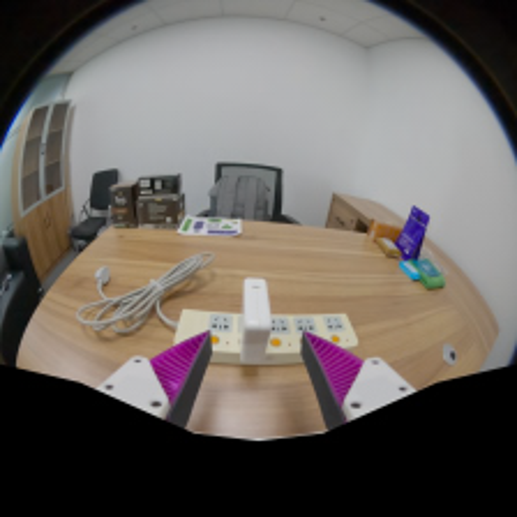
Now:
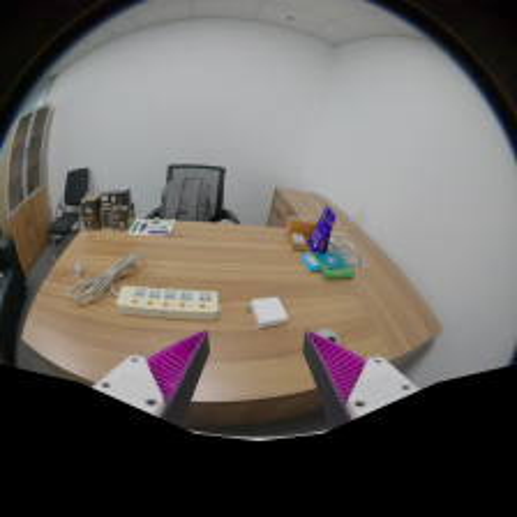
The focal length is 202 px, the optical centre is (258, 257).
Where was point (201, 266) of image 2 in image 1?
[298, 277]
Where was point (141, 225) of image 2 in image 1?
[195, 223]
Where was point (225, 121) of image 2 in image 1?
[272, 120]
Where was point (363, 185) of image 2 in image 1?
[423, 189]
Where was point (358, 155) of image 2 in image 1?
[414, 158]
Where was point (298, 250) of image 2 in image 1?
[392, 257]
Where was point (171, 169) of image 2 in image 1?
[220, 168]
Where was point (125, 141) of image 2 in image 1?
[161, 140]
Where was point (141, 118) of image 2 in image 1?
[178, 116]
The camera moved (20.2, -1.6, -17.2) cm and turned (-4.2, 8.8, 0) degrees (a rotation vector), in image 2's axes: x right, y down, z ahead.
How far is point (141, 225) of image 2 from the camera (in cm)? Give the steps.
Match in image 1: (195, 223)
Lens distortion: too large to triangulate
Estimated depth: about 75.8 cm
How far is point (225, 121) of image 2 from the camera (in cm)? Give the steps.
Match in image 1: (272, 120)
Lens distortion: too large to triangulate
Estimated depth: about 146.7 cm
